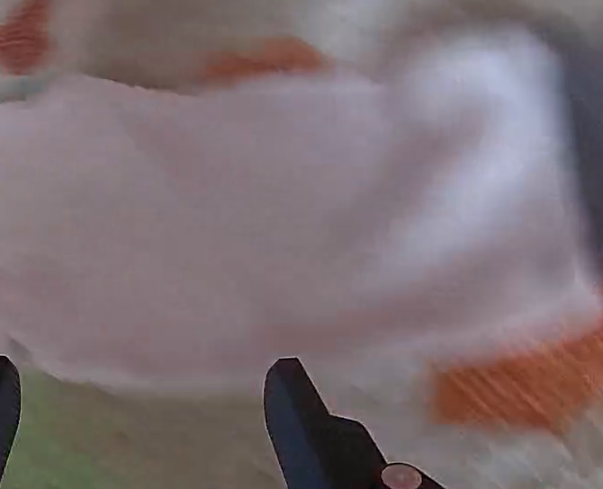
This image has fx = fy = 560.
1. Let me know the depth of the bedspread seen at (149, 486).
0.197 m.
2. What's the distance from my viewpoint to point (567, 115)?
0.171 m.
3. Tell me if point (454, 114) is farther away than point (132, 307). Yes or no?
No.
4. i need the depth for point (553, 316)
0.165 m.
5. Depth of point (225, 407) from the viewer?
0.196 m.
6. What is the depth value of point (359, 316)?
0.186 m.
